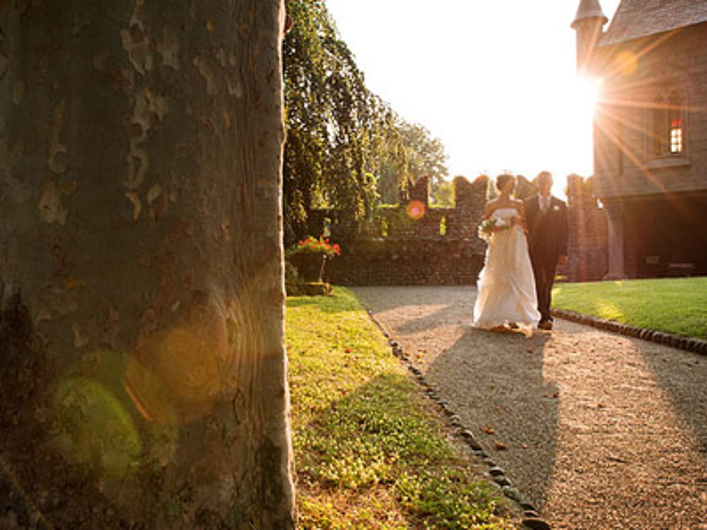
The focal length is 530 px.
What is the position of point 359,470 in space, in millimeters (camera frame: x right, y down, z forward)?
(28, 1017, 2624)

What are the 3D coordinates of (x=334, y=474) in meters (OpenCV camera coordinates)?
(-0.09, 1.01, 2.57)

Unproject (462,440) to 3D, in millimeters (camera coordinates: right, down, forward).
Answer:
(656, 1068, 3243)

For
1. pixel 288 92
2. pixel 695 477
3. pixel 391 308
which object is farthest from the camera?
pixel 391 308

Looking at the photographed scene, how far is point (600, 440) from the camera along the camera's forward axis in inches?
133

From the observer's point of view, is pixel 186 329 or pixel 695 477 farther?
pixel 695 477

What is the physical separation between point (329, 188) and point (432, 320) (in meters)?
3.91

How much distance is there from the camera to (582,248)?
23358 mm

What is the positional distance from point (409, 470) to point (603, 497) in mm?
935

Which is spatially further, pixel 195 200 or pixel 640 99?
pixel 640 99

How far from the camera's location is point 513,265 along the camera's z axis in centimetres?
777

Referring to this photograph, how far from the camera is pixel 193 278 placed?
149 cm

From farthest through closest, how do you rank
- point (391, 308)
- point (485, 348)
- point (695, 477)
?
1. point (391, 308)
2. point (485, 348)
3. point (695, 477)

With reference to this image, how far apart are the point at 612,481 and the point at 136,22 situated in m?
2.95

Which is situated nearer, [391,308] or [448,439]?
[448,439]

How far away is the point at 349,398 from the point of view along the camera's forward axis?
3.95 m

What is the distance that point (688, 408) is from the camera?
4.10 meters

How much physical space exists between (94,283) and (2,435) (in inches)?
20.5

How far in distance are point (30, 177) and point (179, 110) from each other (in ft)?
1.47

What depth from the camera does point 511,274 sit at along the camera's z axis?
7757 millimetres

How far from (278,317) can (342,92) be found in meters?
9.39

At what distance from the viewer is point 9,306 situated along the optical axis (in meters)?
1.46

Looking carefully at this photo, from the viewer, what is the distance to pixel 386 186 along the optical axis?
1686 inches
